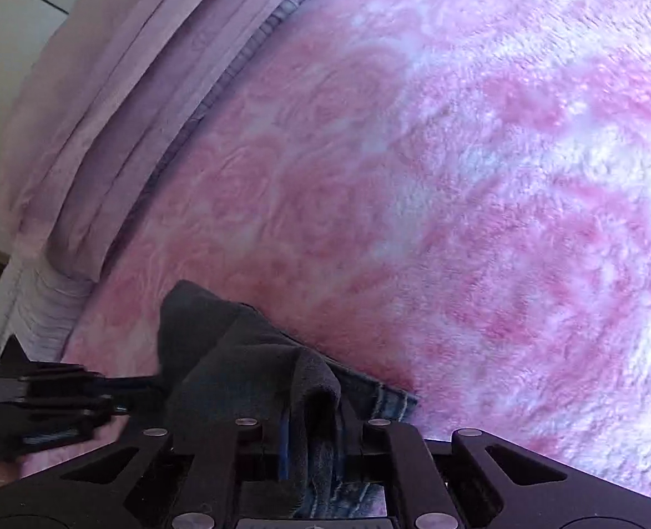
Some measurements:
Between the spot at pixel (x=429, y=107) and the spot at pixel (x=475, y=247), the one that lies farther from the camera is the spot at pixel (x=429, y=107).
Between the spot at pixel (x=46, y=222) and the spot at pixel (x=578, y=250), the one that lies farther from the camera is the spot at pixel (x=46, y=222).
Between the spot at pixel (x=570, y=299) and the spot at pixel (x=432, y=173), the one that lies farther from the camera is the spot at pixel (x=432, y=173).
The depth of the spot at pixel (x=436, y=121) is 10.1 inches.
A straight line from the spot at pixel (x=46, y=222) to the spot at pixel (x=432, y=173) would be 19.7 inches long.
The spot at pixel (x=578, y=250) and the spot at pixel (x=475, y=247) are 2.1 inches apart.
